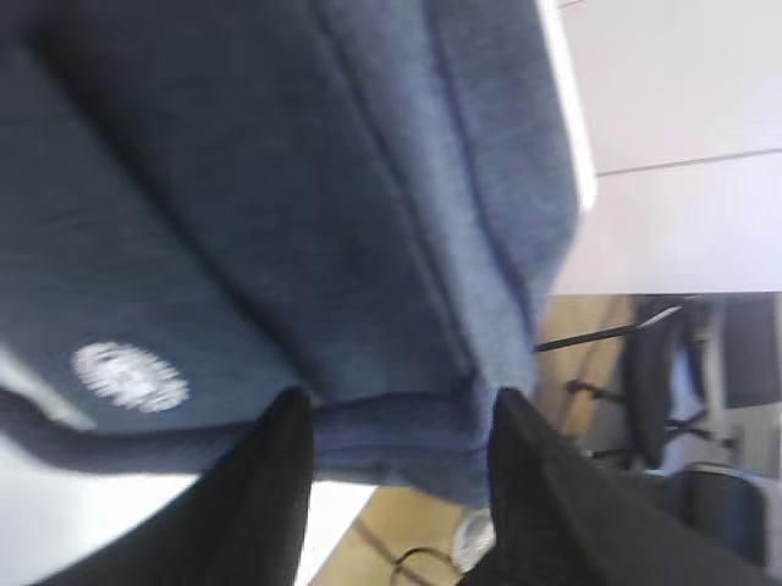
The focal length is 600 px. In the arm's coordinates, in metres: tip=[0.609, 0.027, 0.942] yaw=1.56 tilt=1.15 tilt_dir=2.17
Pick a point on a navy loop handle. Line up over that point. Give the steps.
Navy loop handle: pixel (391, 427)
Spot straight below the gripper: (341, 446)
Offset right in the picture ≈ 0.006 m
Offset up in the picture ≈ 0.004 m
Picture right, in the arm's axes = (cos(yaw), sin(yaw)) = (cos(1.56), sin(1.56)) = (0.011, 1.000)
Picture up, in the arm's axes = (-sin(yaw), cos(yaw)) = (-1.000, 0.011)
Move = offset right · picture right + offset up · picture up = 0.006 · (0.011, 1.000) + 0.004 · (-1.000, 0.011) = (-0.004, 0.006) m
Target = tip + move = (0.609, 0.027) + (-0.004, 0.006) = (0.605, 0.033) m
Distance to move = √((-0.004)² + 0.006²) = 0.007 m
Lined up already (within 0.02 m)? 0.007 < 0.02, so yes
